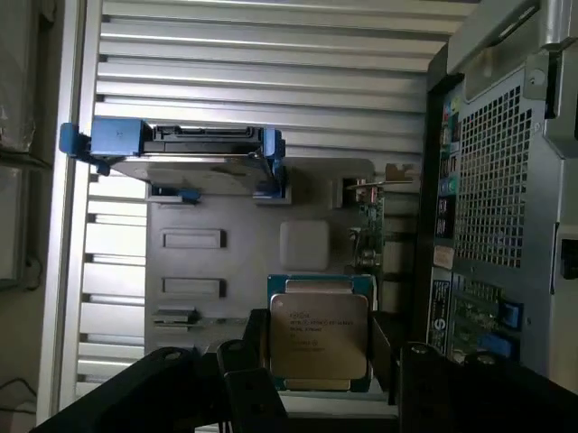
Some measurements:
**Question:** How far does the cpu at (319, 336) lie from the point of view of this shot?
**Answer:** Roughly 14 centimetres from the viewpoint.

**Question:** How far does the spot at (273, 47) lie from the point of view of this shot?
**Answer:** Roughly 35 centimetres from the viewpoint.

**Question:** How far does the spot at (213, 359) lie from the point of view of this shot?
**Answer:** Roughly 10 centimetres from the viewpoint.

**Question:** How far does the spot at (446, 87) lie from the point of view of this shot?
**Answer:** Roughly 31 centimetres from the viewpoint.

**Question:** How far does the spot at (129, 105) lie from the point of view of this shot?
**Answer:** Roughly 35 centimetres from the viewpoint.

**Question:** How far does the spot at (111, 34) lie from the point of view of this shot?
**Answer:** Roughly 35 centimetres from the viewpoint.

